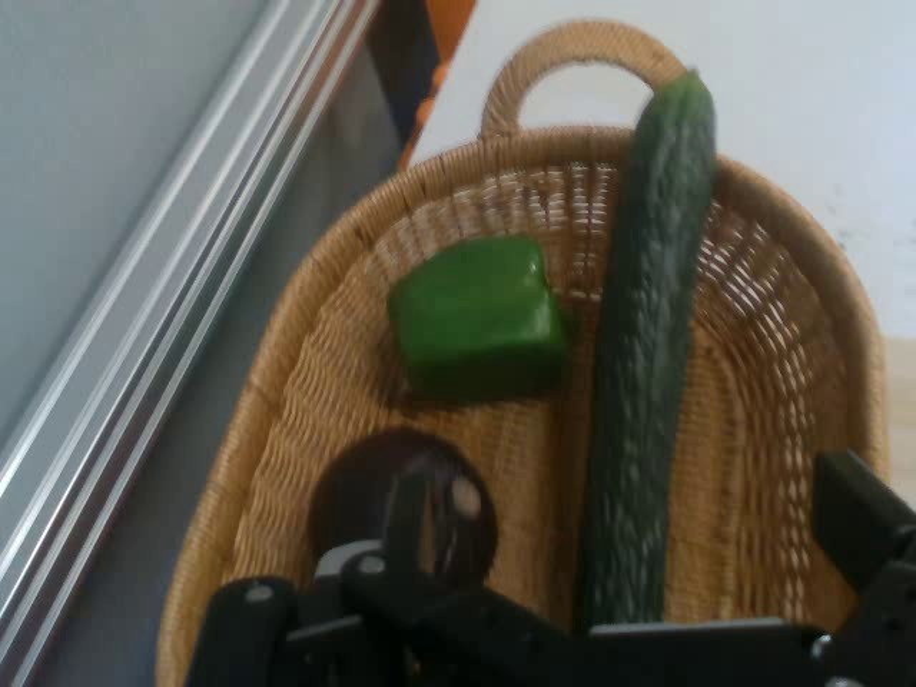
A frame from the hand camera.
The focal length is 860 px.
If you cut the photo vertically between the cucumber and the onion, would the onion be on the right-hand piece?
no
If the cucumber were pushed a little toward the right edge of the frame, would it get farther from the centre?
yes
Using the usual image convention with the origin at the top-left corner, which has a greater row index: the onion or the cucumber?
the onion
